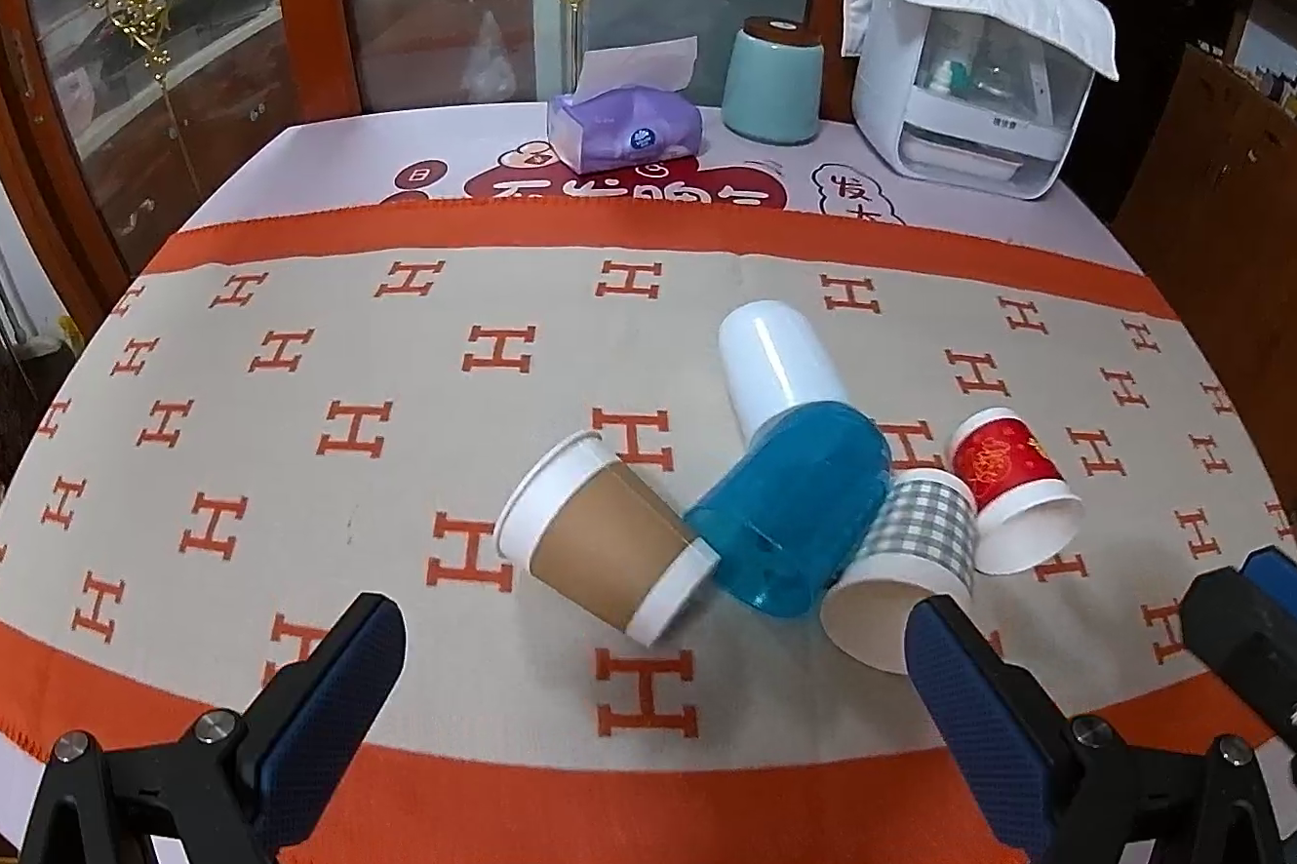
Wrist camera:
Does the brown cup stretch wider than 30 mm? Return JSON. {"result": true}
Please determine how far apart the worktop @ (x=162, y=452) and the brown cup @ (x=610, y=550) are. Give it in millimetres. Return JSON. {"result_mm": 340}
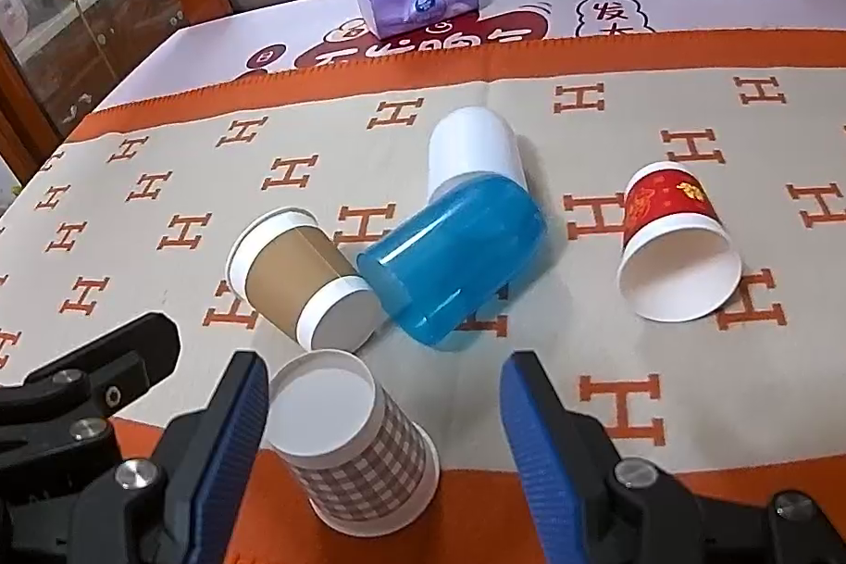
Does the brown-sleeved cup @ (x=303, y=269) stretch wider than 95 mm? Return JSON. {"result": false}
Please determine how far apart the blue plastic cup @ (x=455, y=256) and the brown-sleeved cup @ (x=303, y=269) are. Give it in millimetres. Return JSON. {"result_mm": 90}
